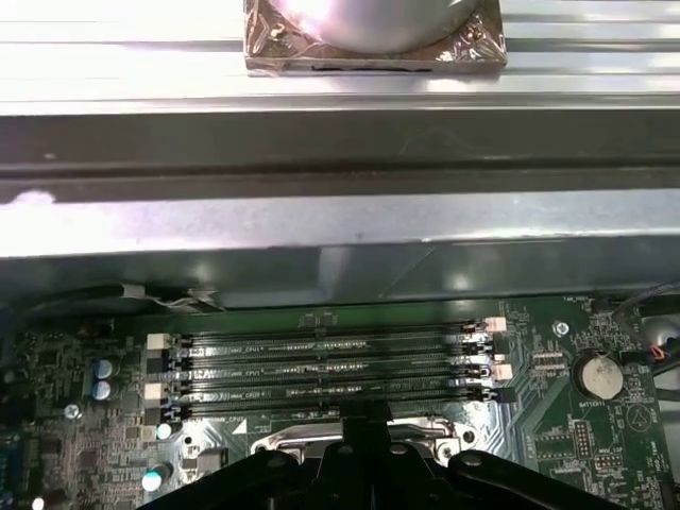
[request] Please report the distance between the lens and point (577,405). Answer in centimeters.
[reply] Approximately 20.2 cm.
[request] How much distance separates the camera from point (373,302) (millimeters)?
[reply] Approximately 203 mm.
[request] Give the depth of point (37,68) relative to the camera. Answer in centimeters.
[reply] Approximately 24.6 cm.
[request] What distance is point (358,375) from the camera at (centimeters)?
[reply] Approximately 19.7 cm.
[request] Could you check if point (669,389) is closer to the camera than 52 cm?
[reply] Yes.
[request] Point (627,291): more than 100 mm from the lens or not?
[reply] Yes.
